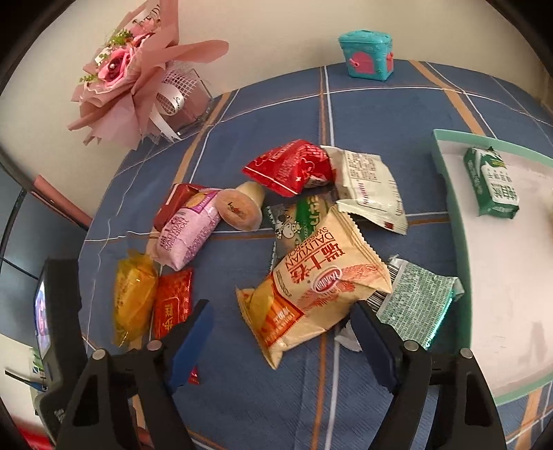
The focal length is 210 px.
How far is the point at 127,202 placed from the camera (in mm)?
355

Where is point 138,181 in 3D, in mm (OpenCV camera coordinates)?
(-307, -133, 374)

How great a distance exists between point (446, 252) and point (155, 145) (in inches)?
23.93

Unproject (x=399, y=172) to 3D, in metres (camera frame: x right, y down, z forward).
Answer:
(0.113, -0.067, 0.171)

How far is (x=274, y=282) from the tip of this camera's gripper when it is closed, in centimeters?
1.3

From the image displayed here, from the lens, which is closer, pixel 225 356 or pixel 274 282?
pixel 274 282

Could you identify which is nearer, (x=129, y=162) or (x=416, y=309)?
(x=416, y=309)

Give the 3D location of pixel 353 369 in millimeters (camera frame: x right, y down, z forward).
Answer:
(51, 87, 122)

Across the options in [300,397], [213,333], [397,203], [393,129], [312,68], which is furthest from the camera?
[312,68]

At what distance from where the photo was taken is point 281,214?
17.6 centimetres

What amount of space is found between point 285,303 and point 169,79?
377 mm

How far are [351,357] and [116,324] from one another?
23.0cm

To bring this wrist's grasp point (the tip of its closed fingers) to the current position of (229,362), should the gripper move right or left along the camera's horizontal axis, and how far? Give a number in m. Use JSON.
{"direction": "left", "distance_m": 0.043}

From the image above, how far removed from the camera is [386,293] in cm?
11.6

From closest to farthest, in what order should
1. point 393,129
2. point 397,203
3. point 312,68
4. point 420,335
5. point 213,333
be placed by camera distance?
1. point 420,335
2. point 397,203
3. point 213,333
4. point 393,129
5. point 312,68

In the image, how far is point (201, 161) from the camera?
0.960ft

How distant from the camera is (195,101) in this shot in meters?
0.341

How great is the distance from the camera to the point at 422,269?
114 mm

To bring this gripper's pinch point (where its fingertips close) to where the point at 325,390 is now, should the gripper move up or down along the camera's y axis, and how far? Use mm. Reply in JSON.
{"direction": "down", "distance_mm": 67}

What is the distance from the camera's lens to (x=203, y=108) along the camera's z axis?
1.235 ft

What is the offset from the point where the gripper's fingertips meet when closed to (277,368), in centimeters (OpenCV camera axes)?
(-0.3, 5.7, 1.1)

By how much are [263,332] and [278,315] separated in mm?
16

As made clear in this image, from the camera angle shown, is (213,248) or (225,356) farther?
(213,248)

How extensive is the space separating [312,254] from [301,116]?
0.221 meters

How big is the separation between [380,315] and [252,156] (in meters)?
0.225

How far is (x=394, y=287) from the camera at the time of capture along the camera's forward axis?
0.115 metres

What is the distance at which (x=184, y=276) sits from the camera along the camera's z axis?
0.203 metres
